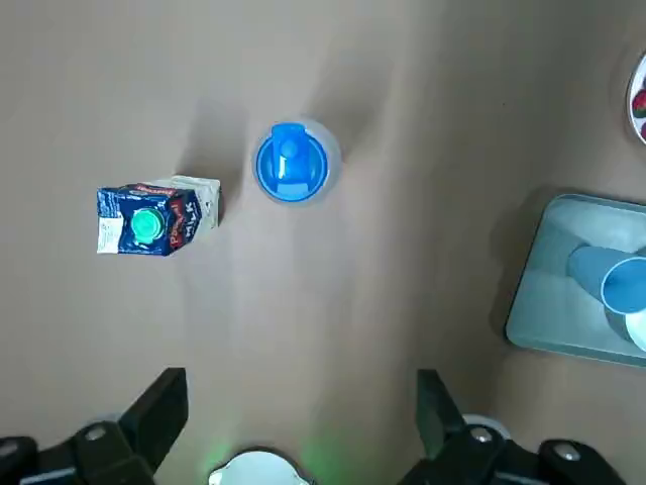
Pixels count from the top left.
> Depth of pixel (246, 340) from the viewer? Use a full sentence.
In this image, the depth of pixel (246, 340) is roughly 65.9 cm.
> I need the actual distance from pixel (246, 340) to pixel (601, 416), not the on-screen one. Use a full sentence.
Taking depth into account, pixel (246, 340) and pixel (601, 416) are 63.0 cm apart.
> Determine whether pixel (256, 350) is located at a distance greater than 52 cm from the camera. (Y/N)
Y.
